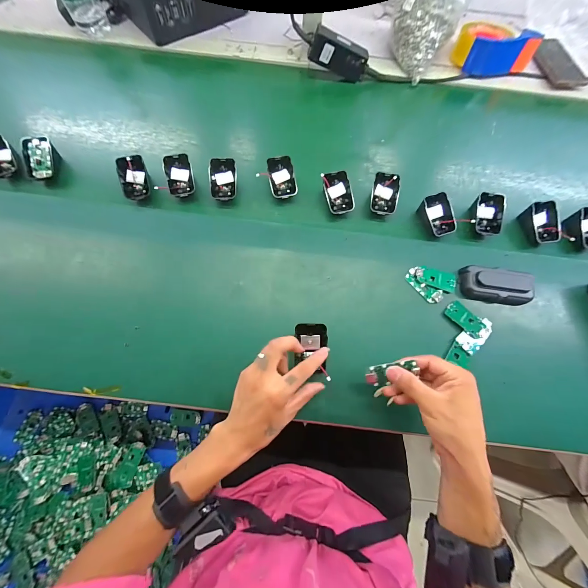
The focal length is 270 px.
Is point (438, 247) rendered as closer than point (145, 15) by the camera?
Yes

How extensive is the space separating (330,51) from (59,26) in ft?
2.129

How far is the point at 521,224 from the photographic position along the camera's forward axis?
480 mm

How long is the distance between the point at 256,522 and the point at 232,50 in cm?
89.8

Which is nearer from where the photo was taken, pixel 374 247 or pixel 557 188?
pixel 374 247

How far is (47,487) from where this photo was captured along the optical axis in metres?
0.512

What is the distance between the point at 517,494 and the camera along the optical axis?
697 millimetres

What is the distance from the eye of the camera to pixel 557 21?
64.6cm

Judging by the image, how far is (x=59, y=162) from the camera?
0.490 metres

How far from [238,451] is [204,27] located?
853 mm

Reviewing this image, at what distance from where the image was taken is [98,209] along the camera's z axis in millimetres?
467

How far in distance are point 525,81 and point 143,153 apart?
84.5cm

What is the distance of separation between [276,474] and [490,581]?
313 millimetres

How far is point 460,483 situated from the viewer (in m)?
0.281

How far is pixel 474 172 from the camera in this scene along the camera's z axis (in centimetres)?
51.7

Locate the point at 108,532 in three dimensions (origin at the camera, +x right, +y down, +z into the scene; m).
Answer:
(-0.203, 0.261, 0.298)

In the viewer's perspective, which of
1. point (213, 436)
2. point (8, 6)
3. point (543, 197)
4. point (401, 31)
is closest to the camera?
point (213, 436)

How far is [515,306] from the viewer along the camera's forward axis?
0.427 metres

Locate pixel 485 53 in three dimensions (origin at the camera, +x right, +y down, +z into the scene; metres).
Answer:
(0.403, -0.505, 0.573)

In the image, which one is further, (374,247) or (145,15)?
(145,15)

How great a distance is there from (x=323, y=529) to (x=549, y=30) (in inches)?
45.61

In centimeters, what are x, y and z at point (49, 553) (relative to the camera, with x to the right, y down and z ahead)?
(-43.6, 46.3, 48.5)

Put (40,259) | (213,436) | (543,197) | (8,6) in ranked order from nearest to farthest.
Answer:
(213,436)
(40,259)
(543,197)
(8,6)
